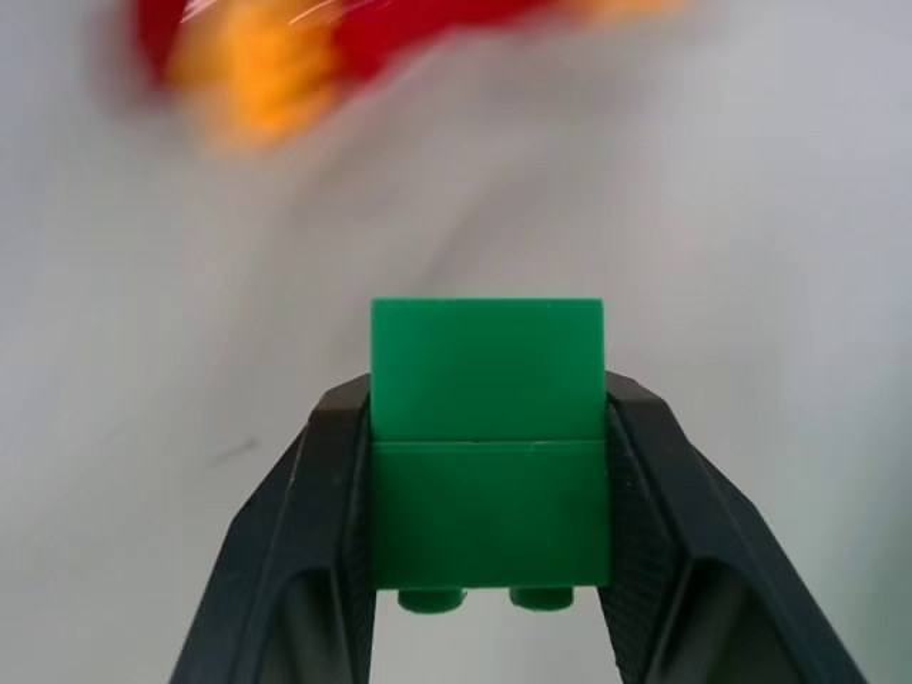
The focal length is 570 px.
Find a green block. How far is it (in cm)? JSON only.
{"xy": [463, 369], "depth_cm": 7.7}
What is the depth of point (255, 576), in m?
0.06
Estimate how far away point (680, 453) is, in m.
0.07
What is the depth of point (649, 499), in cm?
6.3
